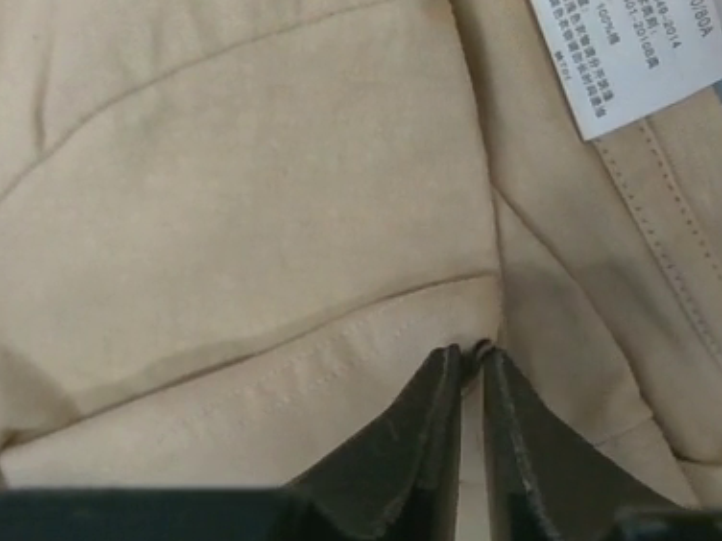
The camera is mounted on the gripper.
Prompt: i need the depth for the white care label seen at <625, 52>
Report lengths in centimeters. Just the number.
Response: 13.3

Prompt: Distance between the white care label seen at <625, 52> and pixel <383, 305> please
Report lengths in centimeters. Just the number.
Response: 7.3

Prompt: How far is pixel <164, 31> from me, looking through this camera, in centimeters? Just the number.
Response: 16.5

Prompt: Give me the range from the camera to pixel <2, 444>. Report lengths in centimeters. Just the number.
Response: 22.5

Prompt: Tell me the depth offset from pixel <290, 344> to pixel <18, 401>. Report lengths in centimeters. Just the number.
Response: 4.0

Prompt: Estimate the camera's range to pixel <383, 305>. Report lengths in centimeters. Just the number.
Response: 16.8

